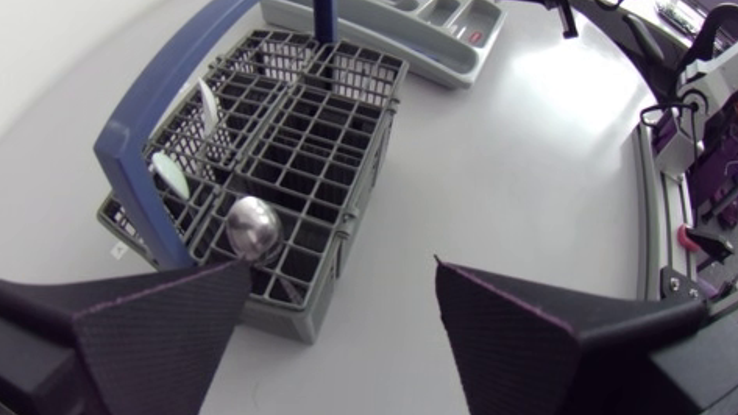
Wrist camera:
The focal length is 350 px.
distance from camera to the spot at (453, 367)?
approx. 10.4 inches

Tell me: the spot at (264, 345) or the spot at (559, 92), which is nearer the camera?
the spot at (264, 345)

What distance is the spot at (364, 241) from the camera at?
approx. 12.5 inches

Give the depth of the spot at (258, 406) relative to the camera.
approx. 9.2 inches

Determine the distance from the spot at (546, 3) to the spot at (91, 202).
approx. 22.9 inches

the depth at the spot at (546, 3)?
approx. 13.5 inches

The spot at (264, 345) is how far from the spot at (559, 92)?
approx. 20.5 inches

